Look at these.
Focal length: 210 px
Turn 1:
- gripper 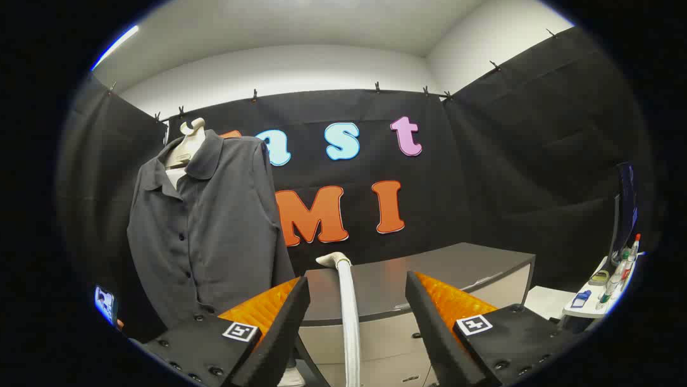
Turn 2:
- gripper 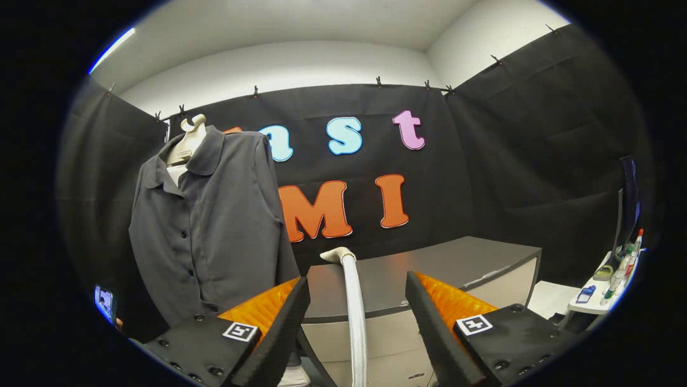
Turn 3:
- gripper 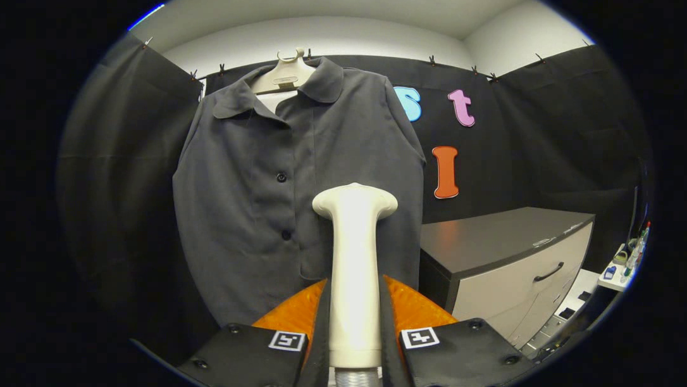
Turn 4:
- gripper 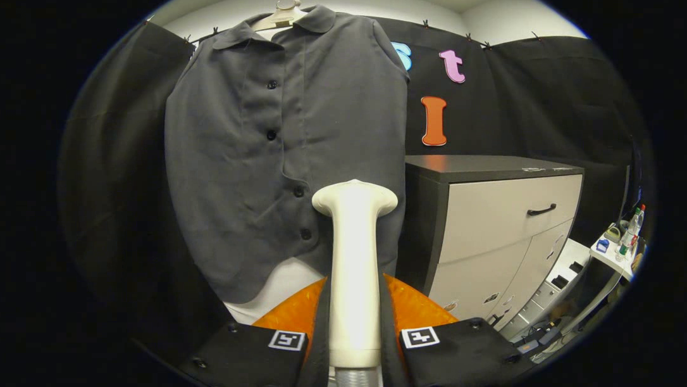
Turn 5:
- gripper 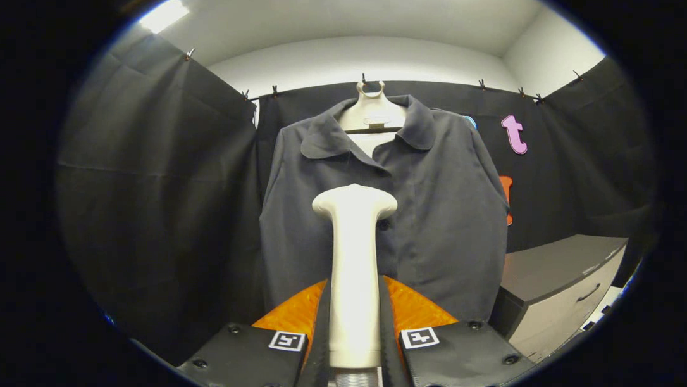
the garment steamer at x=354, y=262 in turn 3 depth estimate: 132 millimetres
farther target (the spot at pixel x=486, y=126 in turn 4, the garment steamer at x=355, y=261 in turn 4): the spot at pixel x=486, y=126 in turn 4
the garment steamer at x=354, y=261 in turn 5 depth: 132 millimetres
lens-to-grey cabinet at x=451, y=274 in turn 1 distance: 388 millimetres
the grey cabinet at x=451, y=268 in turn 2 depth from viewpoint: 396 millimetres
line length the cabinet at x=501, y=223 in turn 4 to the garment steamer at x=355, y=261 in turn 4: 344 millimetres
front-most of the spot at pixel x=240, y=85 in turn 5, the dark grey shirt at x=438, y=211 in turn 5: the dark grey shirt at x=438, y=211 in turn 5
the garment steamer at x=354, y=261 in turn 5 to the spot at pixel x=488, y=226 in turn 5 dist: 298 millimetres
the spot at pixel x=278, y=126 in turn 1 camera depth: 1189 millimetres
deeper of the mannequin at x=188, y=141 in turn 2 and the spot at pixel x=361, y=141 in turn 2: the spot at pixel x=361, y=141 in turn 2
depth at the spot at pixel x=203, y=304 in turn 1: 310 millimetres
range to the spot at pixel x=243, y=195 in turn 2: 401 millimetres
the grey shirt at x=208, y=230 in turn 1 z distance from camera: 374 millimetres
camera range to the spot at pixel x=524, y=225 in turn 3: 382 millimetres
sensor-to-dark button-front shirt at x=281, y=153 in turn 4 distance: 306 millimetres
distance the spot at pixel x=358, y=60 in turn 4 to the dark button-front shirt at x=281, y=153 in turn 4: 243 millimetres
